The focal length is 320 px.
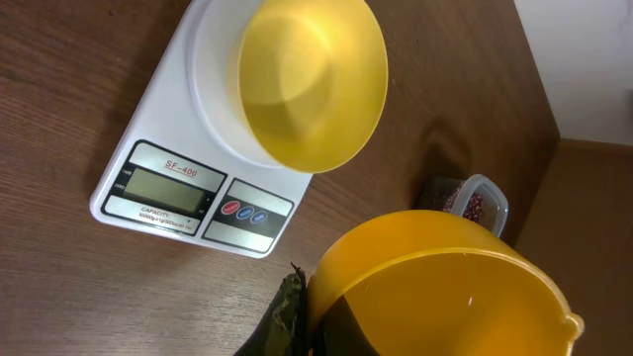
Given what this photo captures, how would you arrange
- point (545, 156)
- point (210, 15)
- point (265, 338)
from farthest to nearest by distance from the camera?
point (545, 156)
point (210, 15)
point (265, 338)

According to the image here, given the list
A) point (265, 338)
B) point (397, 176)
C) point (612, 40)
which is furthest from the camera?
point (612, 40)

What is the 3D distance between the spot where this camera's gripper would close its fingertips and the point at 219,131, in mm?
158

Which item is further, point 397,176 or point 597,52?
point 597,52

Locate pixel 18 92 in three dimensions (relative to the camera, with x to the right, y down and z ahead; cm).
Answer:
(-17.0, -4.9, 18.1)

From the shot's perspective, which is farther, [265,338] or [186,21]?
[186,21]

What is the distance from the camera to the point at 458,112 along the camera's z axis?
1.568 feet

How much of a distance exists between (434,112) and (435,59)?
2.69 inches

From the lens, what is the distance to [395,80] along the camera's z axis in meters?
0.38

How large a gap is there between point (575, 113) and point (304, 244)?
28.11 inches

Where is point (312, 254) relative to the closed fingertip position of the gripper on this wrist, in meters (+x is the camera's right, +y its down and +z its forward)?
(-0.005, 0.051, 0.264)

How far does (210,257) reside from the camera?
28.2 cm

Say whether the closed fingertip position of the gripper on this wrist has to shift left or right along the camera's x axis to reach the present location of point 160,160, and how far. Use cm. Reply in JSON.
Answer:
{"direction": "left", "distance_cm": 10.5}

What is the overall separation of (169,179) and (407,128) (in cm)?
29.6

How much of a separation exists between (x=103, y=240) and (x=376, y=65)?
0.766 ft

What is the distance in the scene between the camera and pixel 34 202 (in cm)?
19.7

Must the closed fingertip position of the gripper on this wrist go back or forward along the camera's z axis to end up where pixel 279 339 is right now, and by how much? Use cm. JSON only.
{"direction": "back", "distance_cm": 3.6}

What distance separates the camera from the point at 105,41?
0.20m

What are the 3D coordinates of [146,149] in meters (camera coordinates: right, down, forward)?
(-0.111, -0.019, 0.209)

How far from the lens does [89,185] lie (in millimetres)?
212

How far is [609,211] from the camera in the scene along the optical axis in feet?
2.34

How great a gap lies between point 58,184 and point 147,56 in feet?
0.33

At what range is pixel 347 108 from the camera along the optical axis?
0.844 feet

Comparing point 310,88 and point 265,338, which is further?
point 310,88

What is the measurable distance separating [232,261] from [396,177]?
0.23 meters

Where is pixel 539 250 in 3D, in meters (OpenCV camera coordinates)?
(0.542, 0.176, 0.775)

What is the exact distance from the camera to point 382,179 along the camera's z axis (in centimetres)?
40.3
